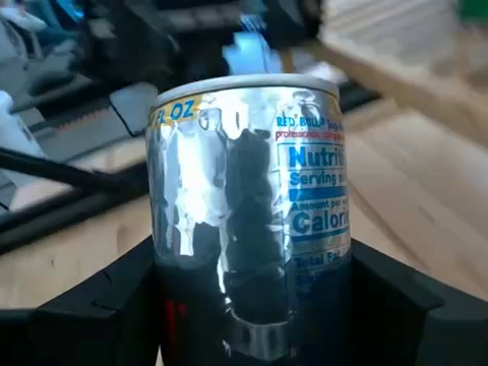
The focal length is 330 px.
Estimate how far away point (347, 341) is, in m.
0.076
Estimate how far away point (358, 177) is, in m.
0.377
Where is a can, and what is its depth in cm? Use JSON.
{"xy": [246, 131], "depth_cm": 7.0}
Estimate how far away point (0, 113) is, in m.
2.134
